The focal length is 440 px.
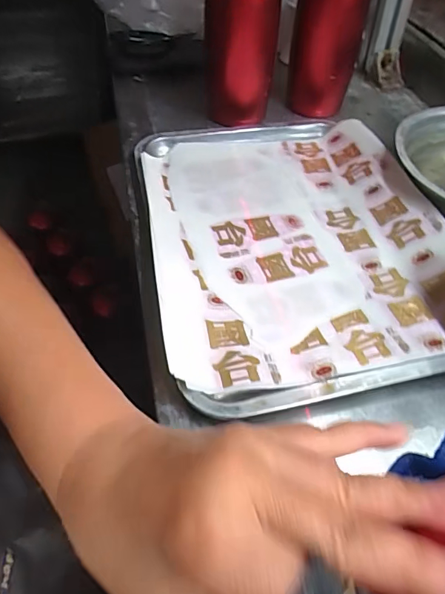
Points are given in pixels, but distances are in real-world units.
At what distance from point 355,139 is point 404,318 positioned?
249 millimetres

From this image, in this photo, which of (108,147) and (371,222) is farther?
(108,147)

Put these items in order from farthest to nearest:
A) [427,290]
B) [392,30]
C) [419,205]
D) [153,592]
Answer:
[392,30], [419,205], [427,290], [153,592]

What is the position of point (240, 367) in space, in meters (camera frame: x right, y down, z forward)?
(0.013, 0.050, 0.324)

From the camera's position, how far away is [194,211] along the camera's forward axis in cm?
44.0

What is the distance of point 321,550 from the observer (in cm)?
15.2

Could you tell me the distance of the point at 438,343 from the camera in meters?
0.347

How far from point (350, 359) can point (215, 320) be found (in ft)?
0.355

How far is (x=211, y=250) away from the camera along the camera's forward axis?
40.7cm

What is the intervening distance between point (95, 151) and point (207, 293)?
4.035 feet

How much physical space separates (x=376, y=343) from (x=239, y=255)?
0.142 m

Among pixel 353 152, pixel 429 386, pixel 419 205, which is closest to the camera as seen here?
pixel 429 386

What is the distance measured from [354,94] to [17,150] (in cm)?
137.3

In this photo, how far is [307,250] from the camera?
415 millimetres

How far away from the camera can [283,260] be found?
40.4 centimetres

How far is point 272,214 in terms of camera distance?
44.3 centimetres

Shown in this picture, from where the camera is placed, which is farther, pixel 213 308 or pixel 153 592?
pixel 213 308

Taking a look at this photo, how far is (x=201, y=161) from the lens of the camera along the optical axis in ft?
1.638

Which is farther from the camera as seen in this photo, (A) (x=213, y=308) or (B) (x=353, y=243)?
(B) (x=353, y=243)

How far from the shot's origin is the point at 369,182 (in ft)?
1.530

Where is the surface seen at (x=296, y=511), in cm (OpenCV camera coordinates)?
(2.6, 7.5, 15.9)

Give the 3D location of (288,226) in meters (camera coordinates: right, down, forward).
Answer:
(0.066, -0.070, 0.433)

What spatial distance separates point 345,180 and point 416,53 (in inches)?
13.40
